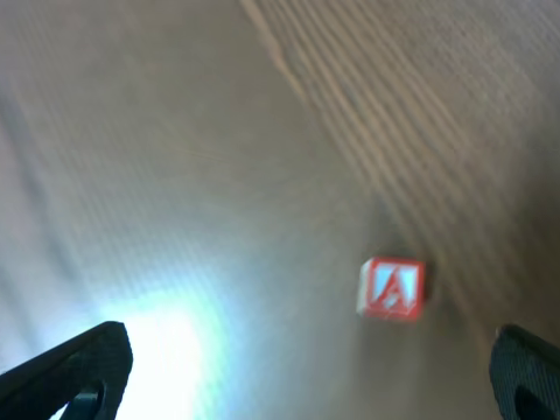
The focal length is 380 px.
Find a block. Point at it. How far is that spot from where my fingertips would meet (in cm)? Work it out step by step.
Where the fingertips would meet: at (303, 344), depth ≈ 9.5 cm
Block: at (391, 289), depth ≈ 20.9 cm
Forward = object depth - fingertip depth = 20.9 - 9.5 = 11.4 cm
Right of the fingertips ≈ 4.7 cm
Down from the fingertips ≈ 1.0 cm
Straight-line distance = √(forward² + right² + down²) = √(11.4² + 4.7² + 1.0²) = 12.4 cm
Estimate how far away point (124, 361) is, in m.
0.094
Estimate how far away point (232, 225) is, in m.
0.251
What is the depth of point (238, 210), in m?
0.253
